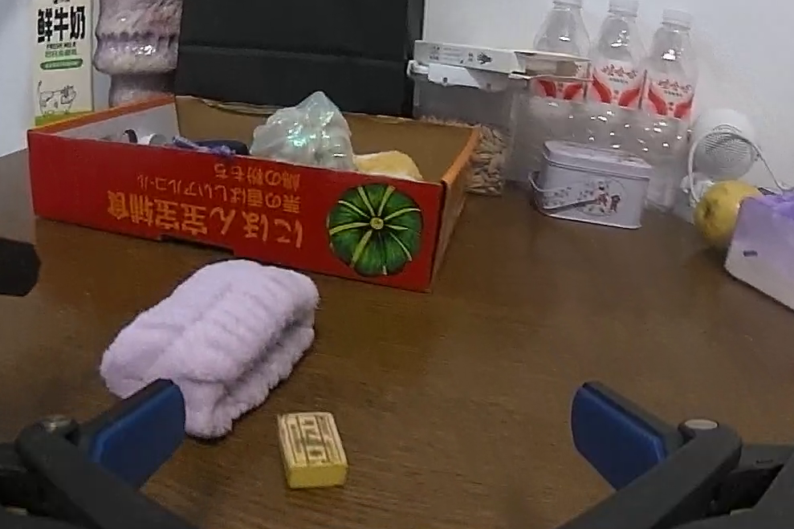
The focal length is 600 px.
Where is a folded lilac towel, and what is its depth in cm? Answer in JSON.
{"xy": [211, 340], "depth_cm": 21.8}
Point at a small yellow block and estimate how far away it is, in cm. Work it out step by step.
Location: (311, 449)
Edge pixels: (280, 453), (344, 446)
Span in the image = sqrt((344 - 280)^2 + (453 - 446)^2) = 64 px
Physical span ≈ 2.3 cm
Distance from the camera = focal length * physical span / span in the image = 600 * 2.3 / 64 = 21.6 cm
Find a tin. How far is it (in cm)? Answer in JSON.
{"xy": [592, 193], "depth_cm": 52.5}
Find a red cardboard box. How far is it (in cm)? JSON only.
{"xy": [235, 204], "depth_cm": 36.9}
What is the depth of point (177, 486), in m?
0.190
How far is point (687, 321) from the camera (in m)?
0.353
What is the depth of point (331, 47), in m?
0.556
